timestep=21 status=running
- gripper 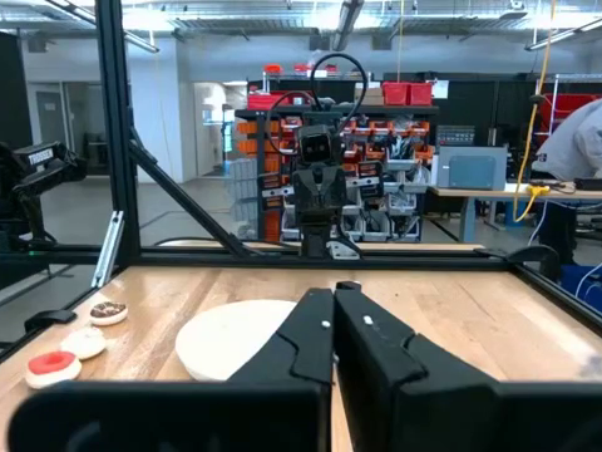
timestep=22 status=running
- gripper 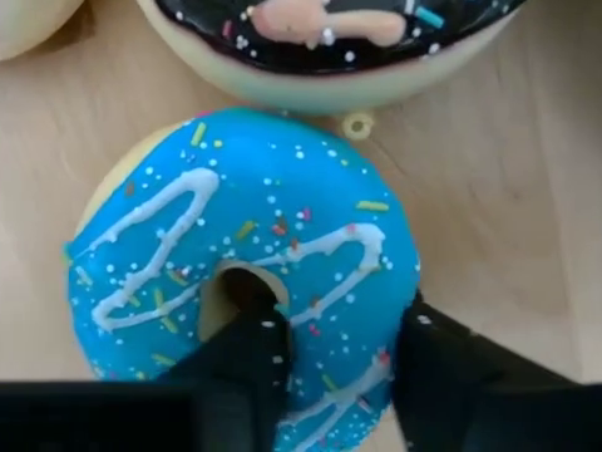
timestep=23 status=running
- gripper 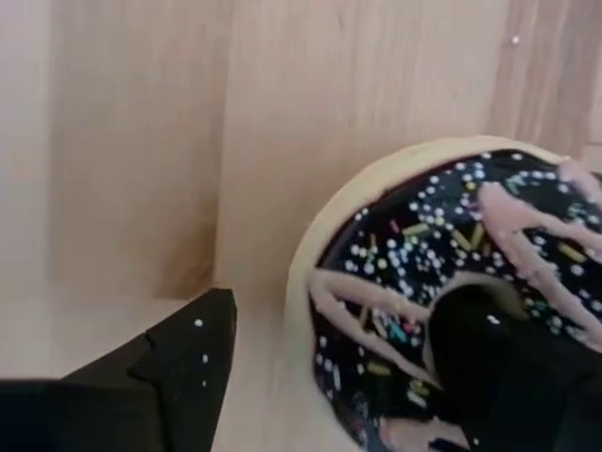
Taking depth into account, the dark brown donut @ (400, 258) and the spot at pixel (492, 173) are 2.4 centimetres apart.
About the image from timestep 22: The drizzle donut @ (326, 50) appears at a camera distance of 7.5 centimetres.
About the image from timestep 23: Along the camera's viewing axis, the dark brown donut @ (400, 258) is 8.0 centimetres out.
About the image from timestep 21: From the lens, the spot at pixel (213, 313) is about 52.4 centimetres away.
